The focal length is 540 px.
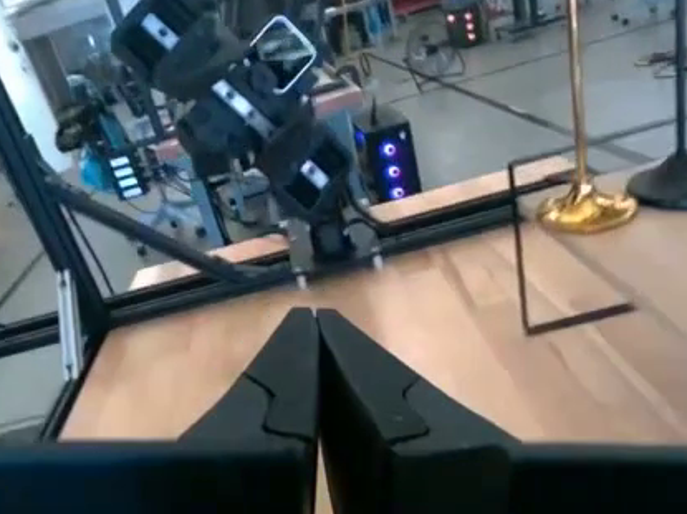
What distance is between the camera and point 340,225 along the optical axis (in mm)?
742

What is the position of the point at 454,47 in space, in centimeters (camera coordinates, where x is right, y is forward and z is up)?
(104.2, 524.7, 201.2)

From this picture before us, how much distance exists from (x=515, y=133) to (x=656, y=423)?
330.5 centimetres

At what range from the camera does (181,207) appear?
10.958 feet

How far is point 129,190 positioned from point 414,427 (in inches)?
85.03

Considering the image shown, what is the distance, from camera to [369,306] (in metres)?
0.66

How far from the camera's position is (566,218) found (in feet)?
1.39

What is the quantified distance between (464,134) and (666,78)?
1.33 metres

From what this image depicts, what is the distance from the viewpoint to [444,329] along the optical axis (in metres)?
0.59

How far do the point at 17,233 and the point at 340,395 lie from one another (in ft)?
16.66

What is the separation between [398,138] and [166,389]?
2.29m

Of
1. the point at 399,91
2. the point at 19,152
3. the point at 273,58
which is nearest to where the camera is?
the point at 273,58

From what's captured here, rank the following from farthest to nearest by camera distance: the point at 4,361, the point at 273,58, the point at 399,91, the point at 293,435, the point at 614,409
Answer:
1. the point at 399,91
2. the point at 4,361
3. the point at 614,409
4. the point at 273,58
5. the point at 293,435

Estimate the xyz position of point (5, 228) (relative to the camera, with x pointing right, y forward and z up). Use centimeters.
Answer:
(-309.2, 452.3, 25.4)

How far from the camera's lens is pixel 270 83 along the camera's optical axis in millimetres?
396

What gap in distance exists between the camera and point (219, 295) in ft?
2.48

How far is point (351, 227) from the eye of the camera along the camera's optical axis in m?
0.76

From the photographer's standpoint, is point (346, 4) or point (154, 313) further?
point (346, 4)

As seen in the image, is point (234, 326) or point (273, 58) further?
point (234, 326)

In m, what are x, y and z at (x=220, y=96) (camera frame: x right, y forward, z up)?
(-0.085, 0.362, 0.112)

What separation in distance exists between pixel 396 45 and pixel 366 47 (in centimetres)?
29.0

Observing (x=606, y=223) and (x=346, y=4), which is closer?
(x=606, y=223)

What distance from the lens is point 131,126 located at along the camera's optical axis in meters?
2.11
